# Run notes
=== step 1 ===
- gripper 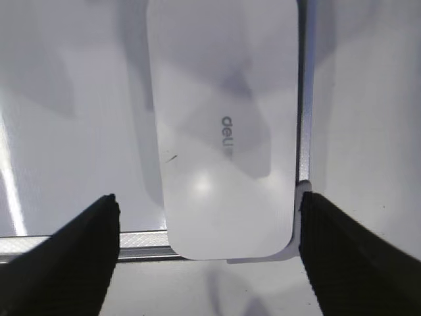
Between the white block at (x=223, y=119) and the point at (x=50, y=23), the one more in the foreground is the white block at (x=223, y=119).
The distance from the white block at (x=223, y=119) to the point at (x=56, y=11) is 104mm.
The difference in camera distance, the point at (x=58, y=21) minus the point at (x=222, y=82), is 28mm.
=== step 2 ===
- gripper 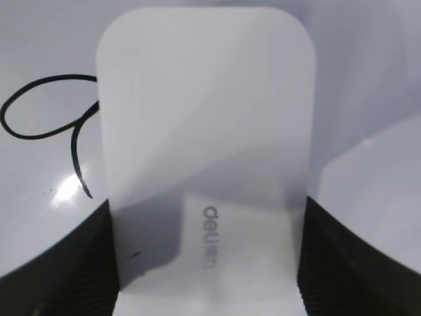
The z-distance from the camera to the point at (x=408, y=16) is 140mm.
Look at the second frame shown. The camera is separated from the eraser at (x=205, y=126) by 90mm.
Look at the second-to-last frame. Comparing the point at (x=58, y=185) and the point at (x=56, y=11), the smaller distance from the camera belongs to the point at (x=56, y=11).
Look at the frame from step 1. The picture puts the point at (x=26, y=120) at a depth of 180mm.
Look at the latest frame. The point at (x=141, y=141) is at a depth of 91mm.
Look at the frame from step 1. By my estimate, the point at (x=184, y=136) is 144mm from the camera.
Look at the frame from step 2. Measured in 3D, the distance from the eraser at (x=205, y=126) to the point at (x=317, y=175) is 99mm.
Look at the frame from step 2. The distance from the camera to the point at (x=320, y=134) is 160mm.
